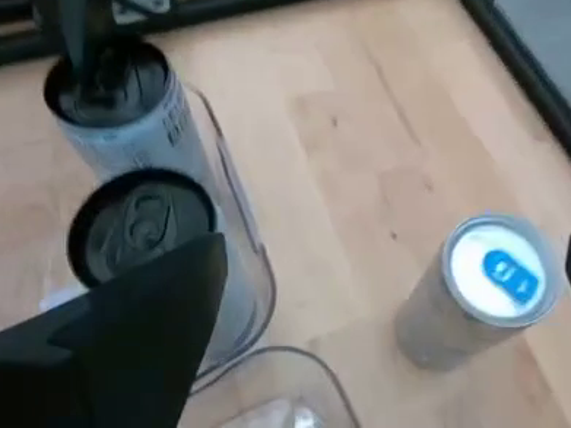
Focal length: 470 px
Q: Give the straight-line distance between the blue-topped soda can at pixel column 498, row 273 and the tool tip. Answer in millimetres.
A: 108
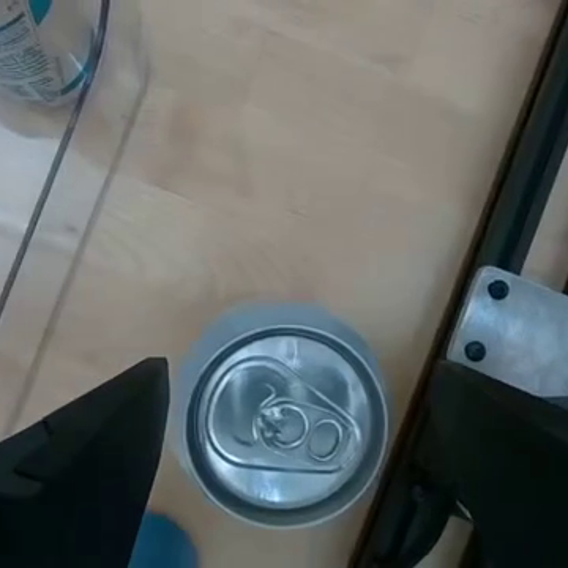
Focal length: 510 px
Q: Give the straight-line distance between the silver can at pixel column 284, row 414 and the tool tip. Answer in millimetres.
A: 31
